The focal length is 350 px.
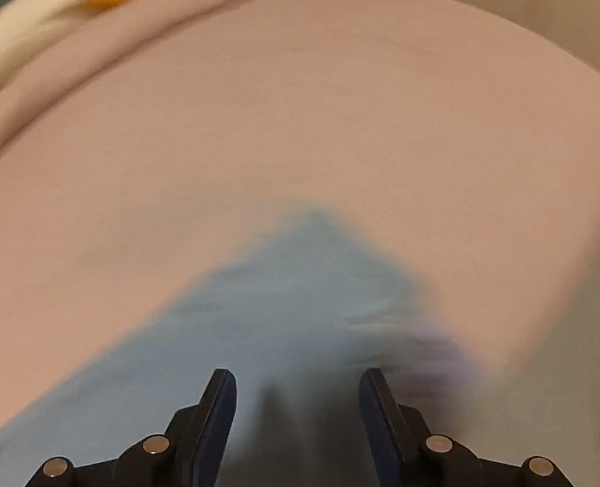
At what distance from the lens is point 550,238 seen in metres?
0.183

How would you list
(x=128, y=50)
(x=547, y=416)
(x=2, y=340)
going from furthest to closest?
(x=128, y=50), (x=2, y=340), (x=547, y=416)

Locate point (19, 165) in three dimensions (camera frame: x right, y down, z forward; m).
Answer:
(-0.379, -0.121, 0.364)

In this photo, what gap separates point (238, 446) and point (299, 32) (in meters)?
0.428

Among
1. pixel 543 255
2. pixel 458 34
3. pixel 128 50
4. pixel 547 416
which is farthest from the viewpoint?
pixel 128 50

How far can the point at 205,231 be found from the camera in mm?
223

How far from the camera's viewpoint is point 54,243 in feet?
0.834

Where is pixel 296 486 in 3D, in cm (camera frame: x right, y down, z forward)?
(-0.2, 10.8, 13.1)

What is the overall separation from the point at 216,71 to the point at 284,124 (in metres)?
0.155

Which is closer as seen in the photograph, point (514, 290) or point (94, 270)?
point (514, 290)

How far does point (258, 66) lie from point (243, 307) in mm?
274

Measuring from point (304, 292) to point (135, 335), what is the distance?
0.343ft

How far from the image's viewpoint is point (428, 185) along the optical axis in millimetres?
214

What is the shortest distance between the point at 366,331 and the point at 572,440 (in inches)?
5.00

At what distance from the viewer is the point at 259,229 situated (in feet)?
0.708

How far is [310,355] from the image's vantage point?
0.548ft

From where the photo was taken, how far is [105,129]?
1.123ft

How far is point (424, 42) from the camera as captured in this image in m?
0.327

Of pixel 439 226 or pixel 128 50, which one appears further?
pixel 128 50

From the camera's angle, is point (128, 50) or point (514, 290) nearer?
point (514, 290)

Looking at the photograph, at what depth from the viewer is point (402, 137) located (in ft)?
0.795

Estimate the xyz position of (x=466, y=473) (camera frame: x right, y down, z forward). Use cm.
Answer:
(3.8, 5.0, 6.0)

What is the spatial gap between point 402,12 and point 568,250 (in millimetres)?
378
